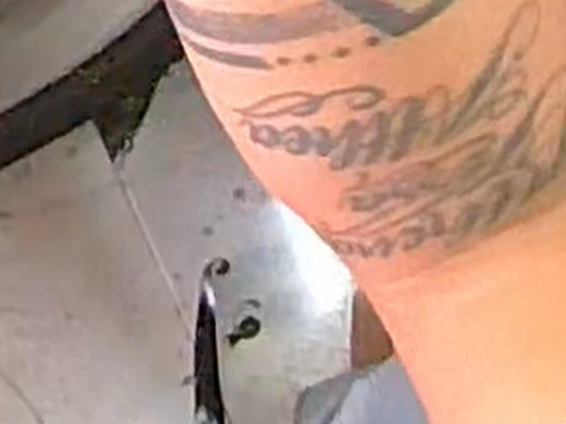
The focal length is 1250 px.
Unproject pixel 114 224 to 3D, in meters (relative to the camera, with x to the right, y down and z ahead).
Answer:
(-0.115, 0.008, 0.850)

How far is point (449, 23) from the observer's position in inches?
10.07

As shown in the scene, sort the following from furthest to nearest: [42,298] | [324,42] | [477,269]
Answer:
[42,298] → [477,269] → [324,42]

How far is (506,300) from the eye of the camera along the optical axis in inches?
11.46

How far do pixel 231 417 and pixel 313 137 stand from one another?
59.7 cm

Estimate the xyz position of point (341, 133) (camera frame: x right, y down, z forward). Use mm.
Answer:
(12, -17, 272)

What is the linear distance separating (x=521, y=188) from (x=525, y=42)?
0.035 metres

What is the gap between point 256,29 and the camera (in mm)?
254

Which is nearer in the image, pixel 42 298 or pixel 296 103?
pixel 296 103

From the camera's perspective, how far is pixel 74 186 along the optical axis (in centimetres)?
84.3

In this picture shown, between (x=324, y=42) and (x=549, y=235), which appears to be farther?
(x=549, y=235)

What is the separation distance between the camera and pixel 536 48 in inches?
10.84

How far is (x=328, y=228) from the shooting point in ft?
0.993

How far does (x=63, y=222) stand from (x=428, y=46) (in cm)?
61.8

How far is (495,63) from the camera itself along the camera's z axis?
0.268 meters

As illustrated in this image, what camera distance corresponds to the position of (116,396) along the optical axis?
85.3 cm

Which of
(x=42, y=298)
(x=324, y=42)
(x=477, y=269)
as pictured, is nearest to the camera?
(x=324, y=42)

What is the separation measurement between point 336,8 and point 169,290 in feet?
2.039

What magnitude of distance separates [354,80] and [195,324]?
23.93 inches

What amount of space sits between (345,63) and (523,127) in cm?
4.7

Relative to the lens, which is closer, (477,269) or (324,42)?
(324,42)

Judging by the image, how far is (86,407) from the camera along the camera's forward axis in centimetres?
85.1

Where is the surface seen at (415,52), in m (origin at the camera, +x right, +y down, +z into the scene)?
(0.026, -0.032, 0.257)
